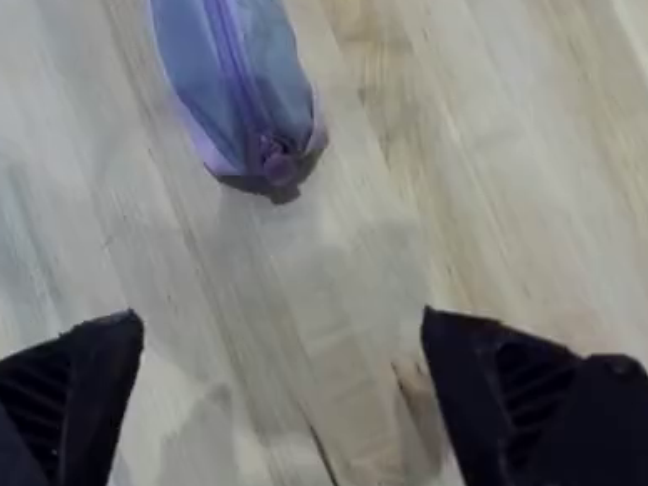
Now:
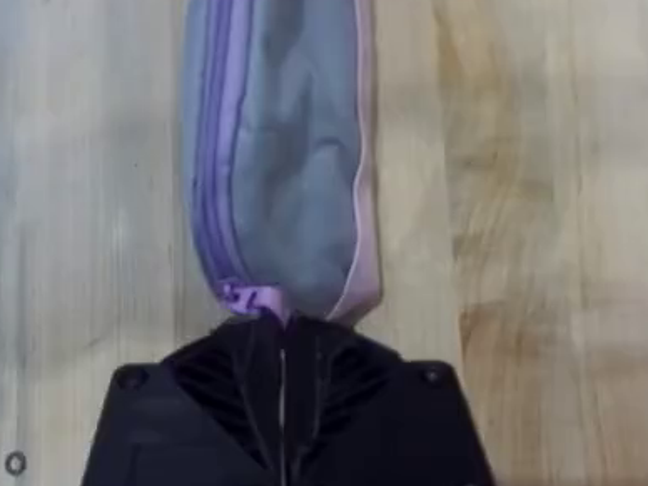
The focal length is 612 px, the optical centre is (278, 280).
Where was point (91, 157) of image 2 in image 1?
[55, 99]
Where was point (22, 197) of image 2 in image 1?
[1, 145]
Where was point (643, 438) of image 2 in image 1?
[510, 182]
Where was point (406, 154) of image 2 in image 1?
[307, 40]
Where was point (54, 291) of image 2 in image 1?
[58, 212]
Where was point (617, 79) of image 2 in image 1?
out of view
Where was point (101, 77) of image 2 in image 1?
[42, 33]
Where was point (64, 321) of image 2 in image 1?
[76, 232]
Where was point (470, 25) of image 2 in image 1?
out of view
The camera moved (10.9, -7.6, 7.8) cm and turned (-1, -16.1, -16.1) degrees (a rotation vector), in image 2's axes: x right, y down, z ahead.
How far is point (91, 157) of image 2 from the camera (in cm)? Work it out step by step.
Match in image 1: (55, 99)
Lens distortion: small
With the camera's turn undone = (55, 99) rotated by (1, 16.1, 16.1) degrees = (290, 67)
Disparity in x = 290 − 91 = 199 px
Pixels from centre = 290 − 278 = 12 px
Depth = (focal length × move right − pixels from centre × move ahead) ÷ disparity = (612 × 10.9 − 12 × 7.8) ÷ 199 = (6670.8 − 93.6) ÷ 199 = 6577.2 ÷ 199 = 33.1 cm
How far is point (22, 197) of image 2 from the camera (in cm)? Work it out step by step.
Match in image 1: (1, 145)
Lens distortion: small
With the camera's turn undone = (1, 145) rotated by (1, 16.1, 16.1) degrees = (231, 100)
Disparity in x = 231 − 22 = 209 px
Pixels from centre = 231 − 278 = -47 px
Depth = (focal length × move right − pixels from centre × move ahead) ÷ disparity = (612 × 10.9 − (-47) × 7.8) ÷ 209 = (6670.8 − (-366.6)) ÷ 209 = 7037.4 ÷ 209 = 33.7 cm
